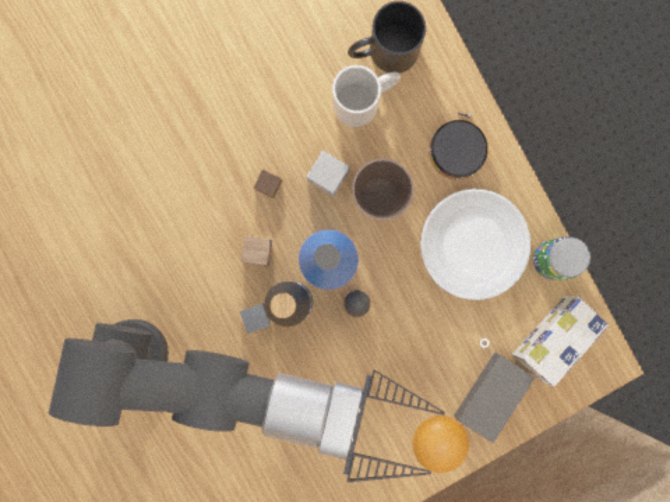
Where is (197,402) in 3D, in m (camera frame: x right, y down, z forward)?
(-0.154, 0.170, 1.001)

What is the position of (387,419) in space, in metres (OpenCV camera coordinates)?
(0.078, 0.250, 1.302)

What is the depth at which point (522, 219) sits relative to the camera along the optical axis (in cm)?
128.9

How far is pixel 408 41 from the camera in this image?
4.330 feet

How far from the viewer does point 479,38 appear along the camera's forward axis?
1.971 m

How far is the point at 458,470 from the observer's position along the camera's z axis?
1.299 meters

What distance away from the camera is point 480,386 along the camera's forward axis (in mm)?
1254

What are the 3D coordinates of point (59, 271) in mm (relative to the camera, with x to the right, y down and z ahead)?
(-396, 30, 1314)

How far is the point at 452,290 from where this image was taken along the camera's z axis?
4.221 ft

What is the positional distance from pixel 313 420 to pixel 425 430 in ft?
0.421

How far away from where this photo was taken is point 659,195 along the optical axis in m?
1.955

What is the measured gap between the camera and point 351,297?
50.18 inches

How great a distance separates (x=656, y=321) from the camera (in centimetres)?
194.4

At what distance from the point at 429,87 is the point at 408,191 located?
7.37 inches

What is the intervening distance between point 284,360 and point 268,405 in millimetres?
310

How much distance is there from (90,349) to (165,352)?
34.6 centimetres
